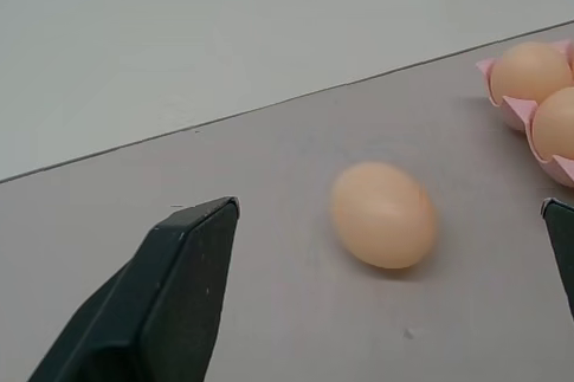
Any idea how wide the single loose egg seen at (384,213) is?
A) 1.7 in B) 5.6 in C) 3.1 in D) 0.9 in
A
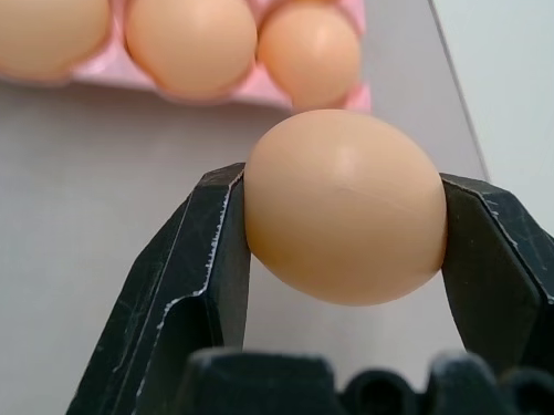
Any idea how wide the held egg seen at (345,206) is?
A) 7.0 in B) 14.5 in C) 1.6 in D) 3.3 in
C
